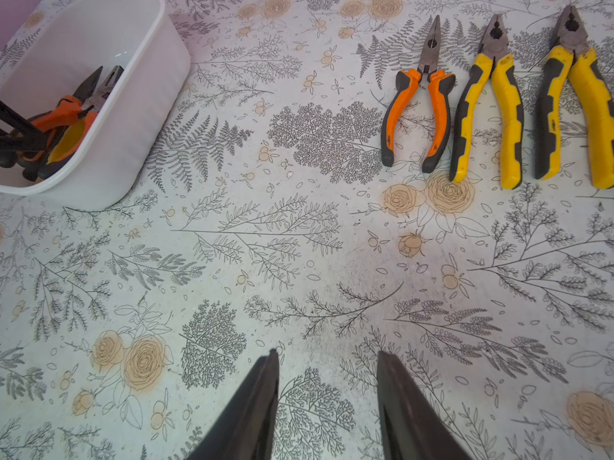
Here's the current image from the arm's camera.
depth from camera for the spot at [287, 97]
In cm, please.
It's 28.8 centimeters away.
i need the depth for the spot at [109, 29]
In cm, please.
The depth is 34.7 centimeters.
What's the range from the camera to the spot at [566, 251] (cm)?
I'd estimate 17.7 centimeters.
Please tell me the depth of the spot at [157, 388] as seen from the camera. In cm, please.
The depth is 21.7 centimeters.
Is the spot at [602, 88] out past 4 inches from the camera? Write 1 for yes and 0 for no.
1
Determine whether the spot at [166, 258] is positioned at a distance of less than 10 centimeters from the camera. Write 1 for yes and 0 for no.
0
